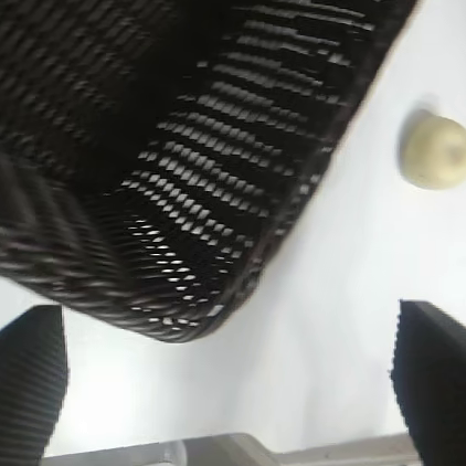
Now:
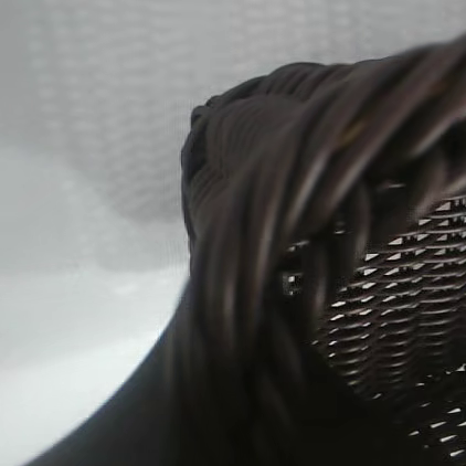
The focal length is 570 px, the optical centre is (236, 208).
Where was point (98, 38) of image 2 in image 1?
out of view
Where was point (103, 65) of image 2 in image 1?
out of view
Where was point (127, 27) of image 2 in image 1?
out of view
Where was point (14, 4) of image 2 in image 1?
out of view
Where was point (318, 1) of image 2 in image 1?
out of view
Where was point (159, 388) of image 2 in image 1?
on the gripper
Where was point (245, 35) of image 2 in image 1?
out of view
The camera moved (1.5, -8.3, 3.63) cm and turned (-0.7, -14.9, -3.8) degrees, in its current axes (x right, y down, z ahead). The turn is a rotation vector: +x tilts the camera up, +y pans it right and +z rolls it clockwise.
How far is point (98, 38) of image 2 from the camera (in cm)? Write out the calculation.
In image 1: out of view, so can't triangulate
Estimated depth ≈ 23.8 cm
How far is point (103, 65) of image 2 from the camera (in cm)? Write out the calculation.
In image 1: out of view, so can't triangulate
Estimated depth ≈ 24.1 cm
